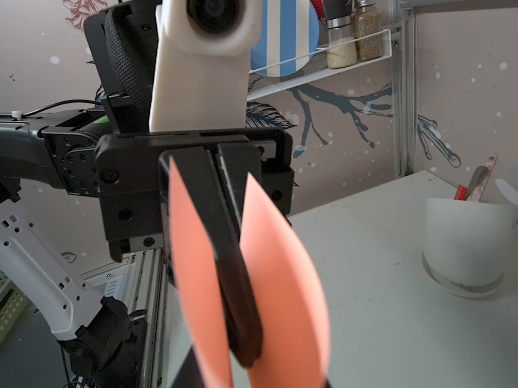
The forward distance from the fingertips along the gripper's axis to the white cup is 0.271m.
Relative to my fingers, the white cup is on my right.
